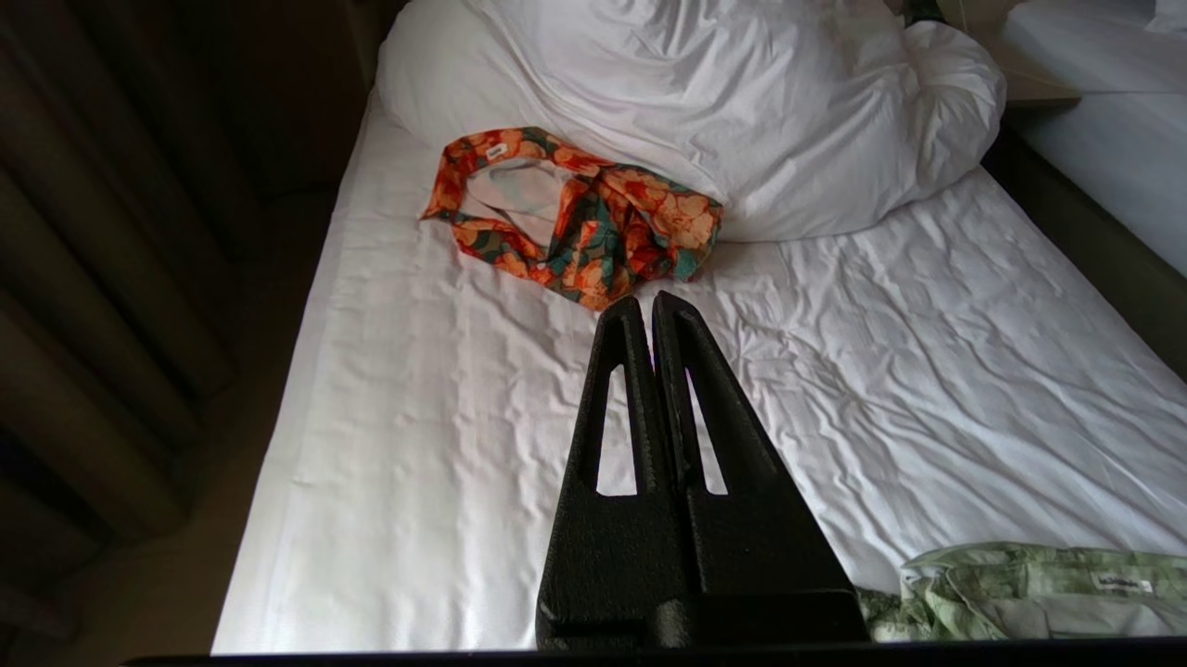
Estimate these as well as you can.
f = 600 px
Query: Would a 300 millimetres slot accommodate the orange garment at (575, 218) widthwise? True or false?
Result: True
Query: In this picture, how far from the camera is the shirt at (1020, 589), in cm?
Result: Somewhere near 56.7 centimetres.
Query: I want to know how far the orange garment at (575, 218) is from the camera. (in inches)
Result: It's 32.3 inches away.
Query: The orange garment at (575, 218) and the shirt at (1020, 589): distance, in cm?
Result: Estimated: 64.8 centimetres.
